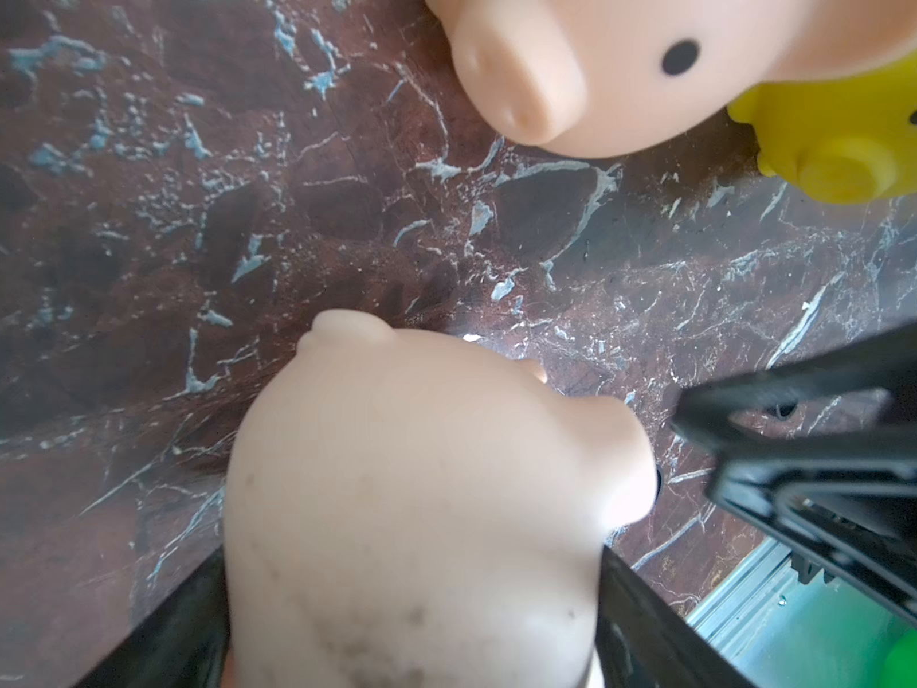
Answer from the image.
[request] Point the gripper at the bright yellow plastic pig: going by the camera picture, up or down?
[reply] Up, in the camera frame.
[request] For alignment with the peach rounded plastic piggy bank at (430, 491), how should the TCP move sideways and vertically in the tool frame?
[reply] Roughly 0.4cm right and 3.3cm up.
[request] How far should you strafe to line up with the bright yellow plastic pig?
[reply] About 19.5cm right, I think.
[request] So how far away from us is the bright yellow plastic pig in this picture?
[reply] It's 16.5cm away.
